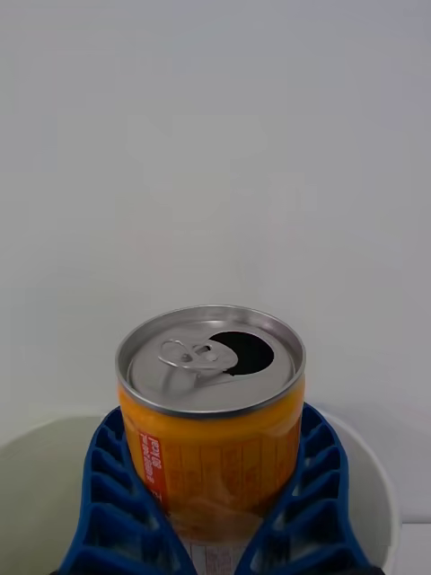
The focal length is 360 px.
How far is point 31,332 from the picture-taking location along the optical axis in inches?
14.49

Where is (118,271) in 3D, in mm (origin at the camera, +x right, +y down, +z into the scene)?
(-89, -17, 334)

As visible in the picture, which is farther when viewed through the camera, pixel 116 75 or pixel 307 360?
pixel 307 360

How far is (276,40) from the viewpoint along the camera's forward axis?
0.25 meters

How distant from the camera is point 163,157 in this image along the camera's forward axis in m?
0.29

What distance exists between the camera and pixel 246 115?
272 millimetres

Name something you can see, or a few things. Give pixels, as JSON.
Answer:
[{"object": "orange can", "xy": [213, 404]}]

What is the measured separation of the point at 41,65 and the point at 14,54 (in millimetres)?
21

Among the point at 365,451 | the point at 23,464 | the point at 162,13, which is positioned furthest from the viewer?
the point at 23,464

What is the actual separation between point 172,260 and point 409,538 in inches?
18.51

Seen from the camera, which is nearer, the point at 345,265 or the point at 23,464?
the point at 345,265

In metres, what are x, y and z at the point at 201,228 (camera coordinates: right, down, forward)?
(-0.009, -0.054, 0.313)

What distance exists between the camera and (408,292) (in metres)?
0.33

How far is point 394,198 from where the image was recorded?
0.957 ft

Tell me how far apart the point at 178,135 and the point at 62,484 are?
1.374ft

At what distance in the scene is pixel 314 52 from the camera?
252 mm

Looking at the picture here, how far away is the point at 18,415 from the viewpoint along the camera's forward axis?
0.42 m

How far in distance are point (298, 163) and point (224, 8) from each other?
120mm
